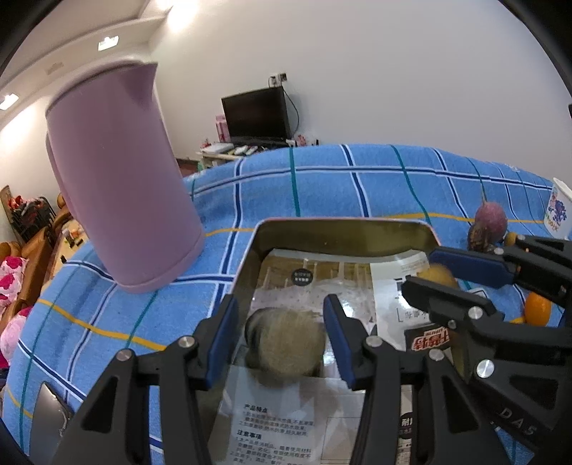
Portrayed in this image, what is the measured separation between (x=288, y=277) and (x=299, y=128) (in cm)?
167.0

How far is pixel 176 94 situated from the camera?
2442 mm

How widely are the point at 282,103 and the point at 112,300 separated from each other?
1622 mm

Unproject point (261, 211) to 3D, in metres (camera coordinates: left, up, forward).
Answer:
(0.024, 0.042, 0.271)

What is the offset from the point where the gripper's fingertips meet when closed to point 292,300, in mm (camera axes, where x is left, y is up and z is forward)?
(-10, -10, 41)

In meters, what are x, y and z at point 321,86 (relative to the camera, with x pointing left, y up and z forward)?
(-0.287, 1.098, 1.201)

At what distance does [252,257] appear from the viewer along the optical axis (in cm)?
16.8

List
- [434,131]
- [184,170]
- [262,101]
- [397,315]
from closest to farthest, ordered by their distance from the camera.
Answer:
1. [397,315]
2. [434,131]
3. [262,101]
4. [184,170]

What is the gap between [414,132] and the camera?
0.987 meters

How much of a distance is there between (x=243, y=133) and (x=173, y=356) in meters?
2.072

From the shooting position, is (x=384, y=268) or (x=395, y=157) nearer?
(x=384, y=268)

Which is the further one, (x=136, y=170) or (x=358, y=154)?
(x=358, y=154)

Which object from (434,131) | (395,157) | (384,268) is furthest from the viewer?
(434,131)

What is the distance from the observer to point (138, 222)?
16.8cm

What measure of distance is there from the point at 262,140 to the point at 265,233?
1738 millimetres

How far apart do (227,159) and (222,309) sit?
2.037m

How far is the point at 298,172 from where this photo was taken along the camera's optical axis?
26.9 cm

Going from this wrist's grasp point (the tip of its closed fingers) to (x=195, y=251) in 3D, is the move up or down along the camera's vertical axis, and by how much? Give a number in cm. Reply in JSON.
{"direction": "up", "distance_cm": 2.7}

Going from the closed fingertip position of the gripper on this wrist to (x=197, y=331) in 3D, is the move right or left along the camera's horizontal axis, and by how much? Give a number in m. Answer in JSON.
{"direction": "left", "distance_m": 0.035}

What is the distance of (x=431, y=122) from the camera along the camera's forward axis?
34.29 inches

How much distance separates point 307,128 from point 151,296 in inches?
65.15

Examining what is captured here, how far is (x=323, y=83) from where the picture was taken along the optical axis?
1177mm

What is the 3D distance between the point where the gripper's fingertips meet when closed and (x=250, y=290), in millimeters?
46

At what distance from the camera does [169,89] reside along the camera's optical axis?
249.5 cm

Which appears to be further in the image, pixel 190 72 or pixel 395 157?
pixel 190 72

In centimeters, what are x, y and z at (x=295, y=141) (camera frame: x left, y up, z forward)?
(-10.5, 72.5, 141.1)

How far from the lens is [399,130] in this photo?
104.9 cm
